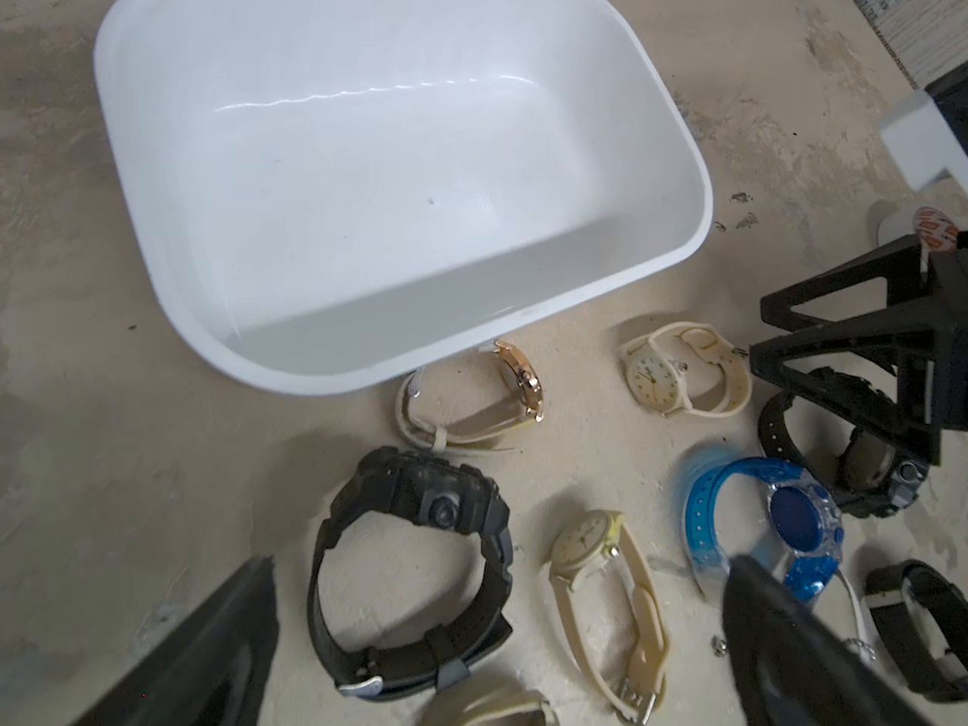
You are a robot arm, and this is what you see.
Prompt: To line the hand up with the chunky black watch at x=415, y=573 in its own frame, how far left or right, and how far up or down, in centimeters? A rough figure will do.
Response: Left 3 centimeters; down 10 centimeters

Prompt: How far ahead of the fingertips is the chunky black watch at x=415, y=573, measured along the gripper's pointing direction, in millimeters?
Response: About 70 millimeters

